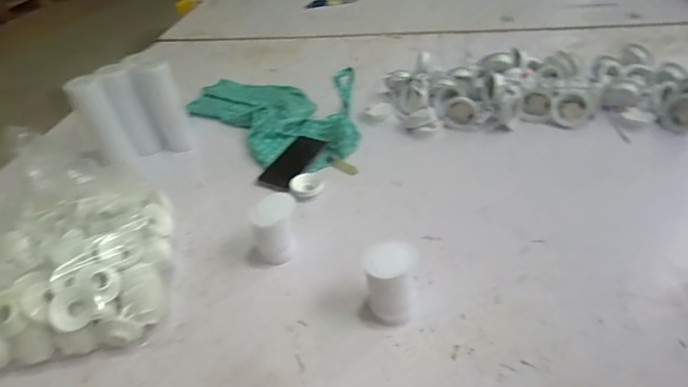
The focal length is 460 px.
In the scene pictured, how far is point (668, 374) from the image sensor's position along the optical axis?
1.751ft

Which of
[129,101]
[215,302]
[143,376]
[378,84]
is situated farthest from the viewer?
[378,84]

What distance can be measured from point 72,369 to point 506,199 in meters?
0.699

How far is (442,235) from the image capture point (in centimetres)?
73.4

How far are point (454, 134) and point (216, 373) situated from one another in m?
0.646

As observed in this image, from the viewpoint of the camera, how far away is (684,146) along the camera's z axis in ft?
2.799

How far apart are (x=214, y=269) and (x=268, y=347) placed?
185mm

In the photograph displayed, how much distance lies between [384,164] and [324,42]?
719 mm

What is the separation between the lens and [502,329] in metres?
0.596

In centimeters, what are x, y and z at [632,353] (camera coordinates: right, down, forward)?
(35.1, 19.5, 55.8)

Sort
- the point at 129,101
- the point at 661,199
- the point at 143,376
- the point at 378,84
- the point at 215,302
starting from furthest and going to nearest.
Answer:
the point at 378,84
the point at 129,101
the point at 661,199
the point at 215,302
the point at 143,376

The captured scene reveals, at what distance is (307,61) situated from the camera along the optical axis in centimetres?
136.2

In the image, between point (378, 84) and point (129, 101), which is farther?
point (378, 84)

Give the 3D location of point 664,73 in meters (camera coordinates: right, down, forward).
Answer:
(0.703, -0.263, 1.003)

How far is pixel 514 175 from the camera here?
0.828 m

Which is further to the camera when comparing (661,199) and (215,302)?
(661,199)

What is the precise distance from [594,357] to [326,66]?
1008 mm

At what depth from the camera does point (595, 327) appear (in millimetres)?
590

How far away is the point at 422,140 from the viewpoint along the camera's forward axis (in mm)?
956

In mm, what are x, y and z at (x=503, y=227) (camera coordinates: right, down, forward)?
(260, 55, 745)

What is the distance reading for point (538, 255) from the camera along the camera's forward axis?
691 mm

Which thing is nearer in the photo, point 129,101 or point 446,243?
point 446,243

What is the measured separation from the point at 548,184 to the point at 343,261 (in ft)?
1.268
